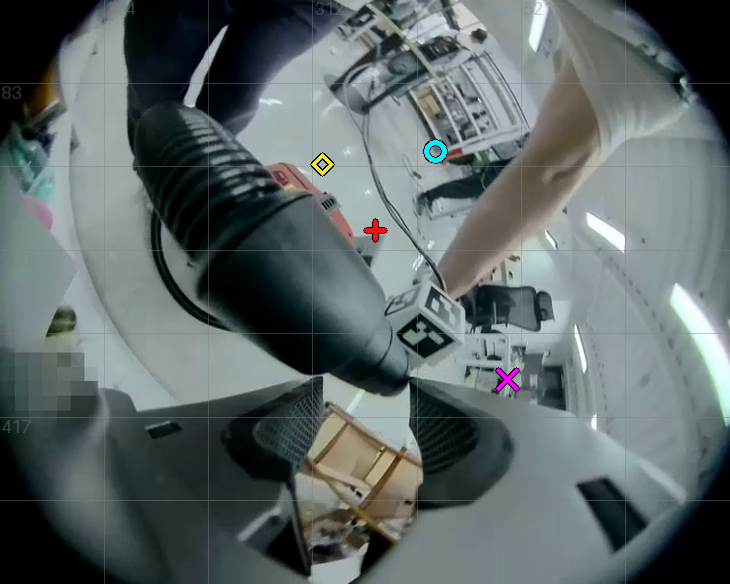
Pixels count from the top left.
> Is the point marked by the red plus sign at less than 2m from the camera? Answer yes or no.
Yes
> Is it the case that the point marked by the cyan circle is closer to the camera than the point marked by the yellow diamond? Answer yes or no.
No
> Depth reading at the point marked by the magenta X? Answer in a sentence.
In this image, the depth of the point marked by the magenta X is roughly 1.86m.
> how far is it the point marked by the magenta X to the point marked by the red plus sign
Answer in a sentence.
The straight-line distance between the point marked by the magenta X and the point marked by the red plus sign is 2.60m.
